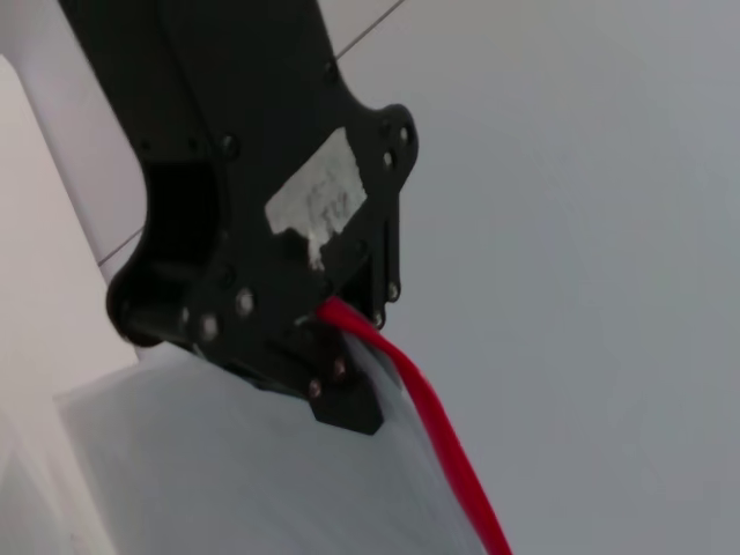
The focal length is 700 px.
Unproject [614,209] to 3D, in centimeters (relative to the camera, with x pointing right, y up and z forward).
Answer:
(13.3, 3.9, 39.4)

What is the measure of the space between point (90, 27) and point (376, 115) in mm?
66

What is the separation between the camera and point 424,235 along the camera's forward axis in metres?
0.436

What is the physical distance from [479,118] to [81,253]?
326 millimetres

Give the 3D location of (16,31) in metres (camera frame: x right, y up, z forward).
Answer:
(-0.328, 0.225, 0.641)

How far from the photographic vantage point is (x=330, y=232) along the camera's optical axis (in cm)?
16.9

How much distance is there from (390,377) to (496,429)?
0.203m

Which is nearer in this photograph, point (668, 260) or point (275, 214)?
point (275, 214)

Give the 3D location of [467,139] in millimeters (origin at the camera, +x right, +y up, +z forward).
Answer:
(57, 88, 443)

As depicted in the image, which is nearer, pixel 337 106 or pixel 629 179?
pixel 337 106

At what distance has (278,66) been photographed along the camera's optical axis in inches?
5.78

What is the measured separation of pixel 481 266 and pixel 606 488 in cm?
13.9

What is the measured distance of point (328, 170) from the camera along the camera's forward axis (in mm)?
165

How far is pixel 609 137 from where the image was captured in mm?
406

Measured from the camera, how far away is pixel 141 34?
131 millimetres

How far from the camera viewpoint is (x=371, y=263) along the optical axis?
187 millimetres

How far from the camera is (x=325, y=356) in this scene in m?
0.185

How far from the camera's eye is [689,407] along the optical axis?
353 mm

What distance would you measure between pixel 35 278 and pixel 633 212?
0.396 metres

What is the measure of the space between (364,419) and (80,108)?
0.496 meters

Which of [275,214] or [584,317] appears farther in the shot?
[584,317]
